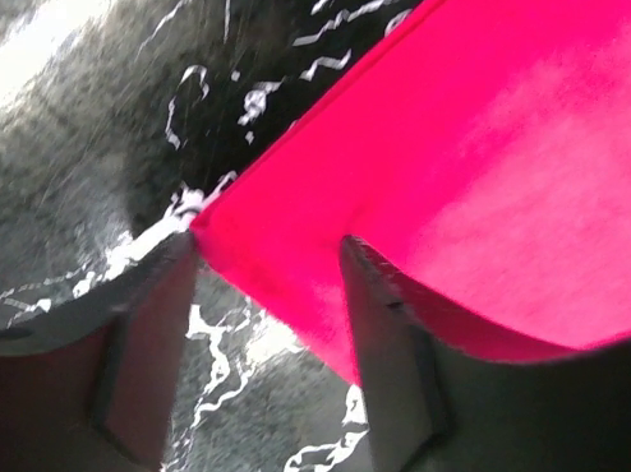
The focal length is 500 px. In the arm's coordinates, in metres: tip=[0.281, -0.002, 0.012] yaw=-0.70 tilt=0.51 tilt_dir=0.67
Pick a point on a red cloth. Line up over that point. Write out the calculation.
Red cloth: pixel (496, 147)
Where the gripper would land: (265, 245)
Error right in the image ≈ 0.067 m
Error up in the image ≈ 0.032 m
Image right, in the arm's axes = (cos(yaw), sin(yaw)) = (cos(-0.70), sin(-0.70)) = (0.765, -0.644)
Image up, in the arm's axes = (-sin(yaw), cos(yaw)) = (0.644, 0.765)
Move = error right × image right + error up × image up = 0.067 × (0.765, -0.644) + 0.032 × (0.644, 0.765) = (0.072, -0.019) m
New position = tip + move = (0.281, -0.002) + (0.072, -0.019) = (0.353, -0.021) m
Length of the move = √(0.072² + (-0.019)²) = 0.074 m
Lined up to begin with (within 0.02 m)? 0.074 ≥ 0.02, so no
